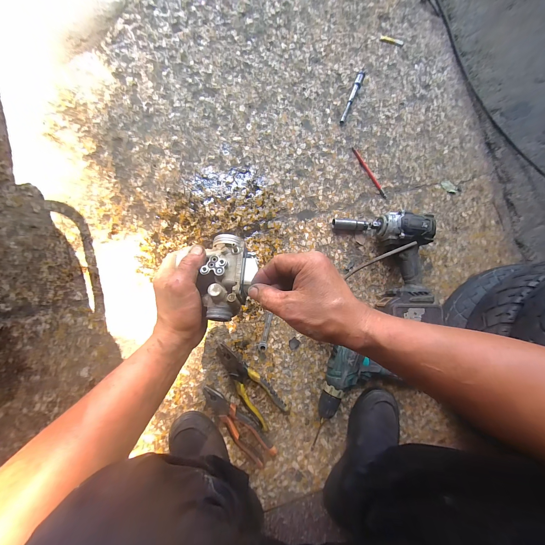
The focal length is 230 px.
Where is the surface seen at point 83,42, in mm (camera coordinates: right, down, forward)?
(-425, -516, 521)

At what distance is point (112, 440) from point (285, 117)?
64.5 cm

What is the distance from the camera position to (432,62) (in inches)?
23.09

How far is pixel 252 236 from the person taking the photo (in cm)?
52.4

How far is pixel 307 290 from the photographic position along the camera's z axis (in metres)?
0.21

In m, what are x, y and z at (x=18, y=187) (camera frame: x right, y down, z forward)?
(-0.533, -0.179, 0.487)

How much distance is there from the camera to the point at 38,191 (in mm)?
491

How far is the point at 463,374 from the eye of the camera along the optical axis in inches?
7.23

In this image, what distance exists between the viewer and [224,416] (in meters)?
0.47

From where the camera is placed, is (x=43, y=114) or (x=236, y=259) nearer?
(x=236, y=259)

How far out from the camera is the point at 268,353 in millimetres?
503

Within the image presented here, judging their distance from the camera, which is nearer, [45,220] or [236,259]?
[236,259]

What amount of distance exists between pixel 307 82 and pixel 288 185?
26.2 centimetres

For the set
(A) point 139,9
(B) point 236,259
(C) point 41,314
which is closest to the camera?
(B) point 236,259

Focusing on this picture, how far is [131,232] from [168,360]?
1.184ft

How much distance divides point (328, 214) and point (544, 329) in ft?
1.30

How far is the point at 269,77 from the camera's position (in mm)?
552

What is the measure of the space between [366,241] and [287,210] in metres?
0.20

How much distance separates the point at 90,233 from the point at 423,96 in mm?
849

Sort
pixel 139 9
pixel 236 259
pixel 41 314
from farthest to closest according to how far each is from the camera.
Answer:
pixel 139 9, pixel 41 314, pixel 236 259

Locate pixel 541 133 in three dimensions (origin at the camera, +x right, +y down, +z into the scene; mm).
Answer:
(621, -320, 534)

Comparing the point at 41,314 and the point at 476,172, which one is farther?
the point at 476,172

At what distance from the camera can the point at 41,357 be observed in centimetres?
46.8
